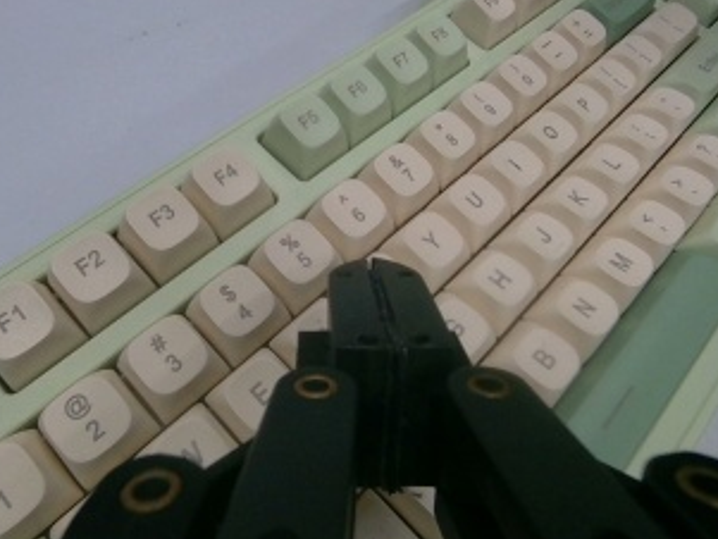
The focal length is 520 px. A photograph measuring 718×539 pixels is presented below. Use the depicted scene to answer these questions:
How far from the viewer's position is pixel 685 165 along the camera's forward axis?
163mm

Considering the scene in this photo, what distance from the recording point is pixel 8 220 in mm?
154

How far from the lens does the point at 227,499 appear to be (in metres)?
0.063

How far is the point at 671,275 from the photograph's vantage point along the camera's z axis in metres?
0.143

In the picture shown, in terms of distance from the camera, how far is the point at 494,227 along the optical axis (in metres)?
0.142

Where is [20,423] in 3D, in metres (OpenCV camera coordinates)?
(-0.070, 0.032, 0.100)

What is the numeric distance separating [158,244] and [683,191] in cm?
14.5

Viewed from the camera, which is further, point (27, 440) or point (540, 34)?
point (540, 34)

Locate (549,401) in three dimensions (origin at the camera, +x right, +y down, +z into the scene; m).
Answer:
(0.043, 0.030, 0.120)

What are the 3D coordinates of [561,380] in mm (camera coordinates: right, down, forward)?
(45, 25, 120)

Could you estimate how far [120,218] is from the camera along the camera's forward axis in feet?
0.406

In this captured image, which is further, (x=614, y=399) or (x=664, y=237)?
(x=664, y=237)

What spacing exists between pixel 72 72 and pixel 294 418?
18.6 centimetres

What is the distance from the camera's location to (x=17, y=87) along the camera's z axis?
182mm

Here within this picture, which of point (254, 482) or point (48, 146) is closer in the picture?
point (254, 482)

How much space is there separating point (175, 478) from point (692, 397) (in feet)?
0.410

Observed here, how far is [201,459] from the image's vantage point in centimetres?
10.0

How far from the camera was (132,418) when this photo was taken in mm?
99

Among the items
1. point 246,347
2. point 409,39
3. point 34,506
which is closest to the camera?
point 34,506

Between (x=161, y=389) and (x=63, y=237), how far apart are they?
0.049 m

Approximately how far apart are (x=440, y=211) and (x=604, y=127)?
0.237 feet

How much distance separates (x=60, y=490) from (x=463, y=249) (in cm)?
10.4

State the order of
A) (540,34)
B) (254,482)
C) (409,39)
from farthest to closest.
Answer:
(540,34) → (409,39) → (254,482)
